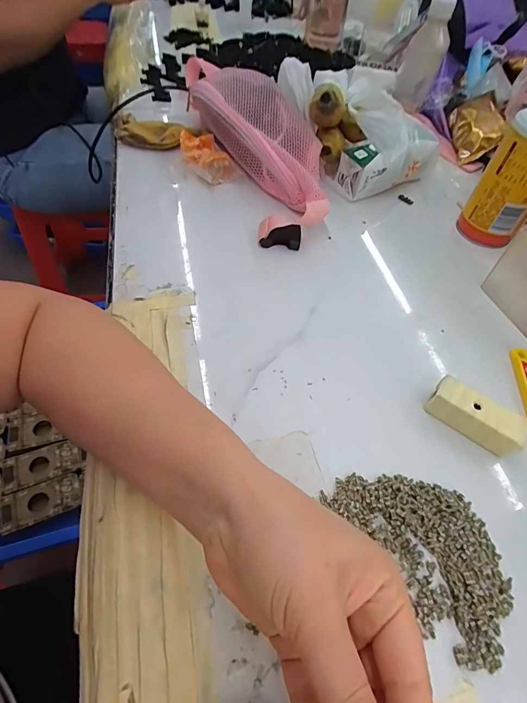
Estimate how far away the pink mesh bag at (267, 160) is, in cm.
46.0
